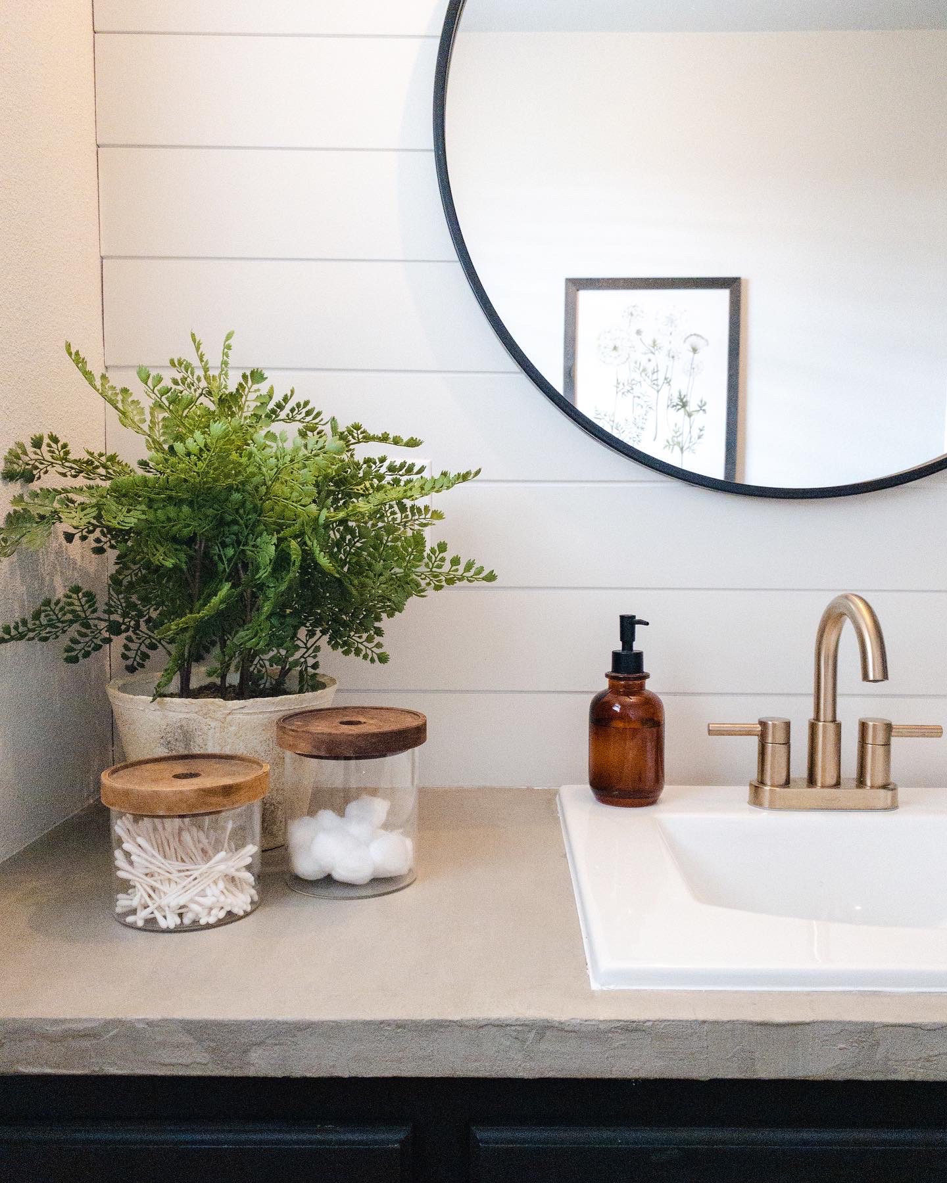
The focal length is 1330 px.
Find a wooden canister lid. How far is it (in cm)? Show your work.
Pixel: (185, 785)
Endpoints: (102, 789), (269, 779)
Size in pixels = √((269 − 102)² + (789 − 779)²) = 167 px
Actual size ≈ 13.6 cm
Depth = focal length × actual size / size in pixels = 1330 × 13.6 / 167 = 108.3 cm
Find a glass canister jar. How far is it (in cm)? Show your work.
Pixel: (350, 798)
Endpoints: (348, 898), (355, 706)
Size in pixels = √((355 − 348)² + (898 − 706)²) = 192 px
Actual size ≈ 16.9 cm
Depth = focal length × actual size / size in pixels = 1330 × 16.9 / 192 = 117.1 cm
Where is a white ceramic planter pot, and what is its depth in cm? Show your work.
Pixel: (210, 731)
Endpoints: (110, 700), (281, 750)
Size in pixels = √((281 − 110)² + (750 − 700)²) = 178 px
Actual size ≈ 16.1 cm
Depth = focal length × actual size / size in pixels = 1330 × 16.1 / 178 = 120.3 cm
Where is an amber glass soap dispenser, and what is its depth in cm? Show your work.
Pixel: (627, 730)
Endpoints: (627, 806), (629, 616)
Size in pixels = √((629 − 627)² + (806 − 616)²) = 190 px
Actual size ≈ 18.8 cm
Depth = focal length × actual size / size in pixels = 1330 × 18.8 / 190 = 131.6 cm
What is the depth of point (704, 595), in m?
1.453
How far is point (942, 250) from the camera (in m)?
1.398
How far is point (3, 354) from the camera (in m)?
1.215
